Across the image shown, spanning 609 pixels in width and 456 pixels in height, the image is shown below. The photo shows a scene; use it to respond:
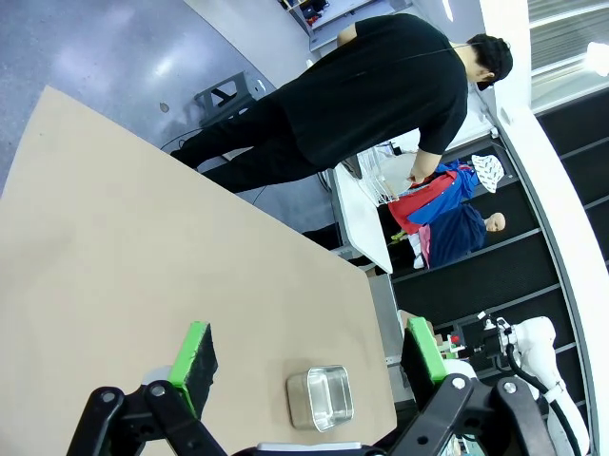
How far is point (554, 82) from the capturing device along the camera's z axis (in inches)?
131.60

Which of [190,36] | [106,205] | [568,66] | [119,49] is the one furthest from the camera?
[568,66]

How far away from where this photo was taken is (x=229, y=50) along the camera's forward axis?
3015 mm

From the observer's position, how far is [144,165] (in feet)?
1.599

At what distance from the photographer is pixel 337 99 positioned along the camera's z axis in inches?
41.30

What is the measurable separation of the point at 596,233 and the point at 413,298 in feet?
8.725

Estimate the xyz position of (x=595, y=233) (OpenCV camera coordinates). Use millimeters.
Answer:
(3544, -5, 3123)

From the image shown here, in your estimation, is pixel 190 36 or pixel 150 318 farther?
pixel 190 36

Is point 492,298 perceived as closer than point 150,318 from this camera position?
No

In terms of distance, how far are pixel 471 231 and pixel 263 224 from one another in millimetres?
2650

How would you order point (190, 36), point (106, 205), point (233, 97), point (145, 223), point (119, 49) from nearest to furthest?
point (106, 205) < point (145, 223) < point (119, 49) < point (233, 97) < point (190, 36)

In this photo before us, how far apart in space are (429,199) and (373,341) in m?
1.249

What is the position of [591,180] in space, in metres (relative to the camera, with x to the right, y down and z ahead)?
(3.610, -0.673, 3.214)

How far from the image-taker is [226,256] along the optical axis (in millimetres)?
602

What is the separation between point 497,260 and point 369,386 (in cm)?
373.9

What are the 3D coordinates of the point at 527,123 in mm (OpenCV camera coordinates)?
(2932, -1437, 3696)

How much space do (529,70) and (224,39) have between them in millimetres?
3477

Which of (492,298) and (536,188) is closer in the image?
(536,188)

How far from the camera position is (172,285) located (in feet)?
1.524

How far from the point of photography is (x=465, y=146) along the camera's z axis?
416.8cm

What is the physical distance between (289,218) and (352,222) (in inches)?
53.53

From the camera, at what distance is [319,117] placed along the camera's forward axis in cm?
108.3

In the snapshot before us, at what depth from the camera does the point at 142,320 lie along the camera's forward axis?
1.302 feet
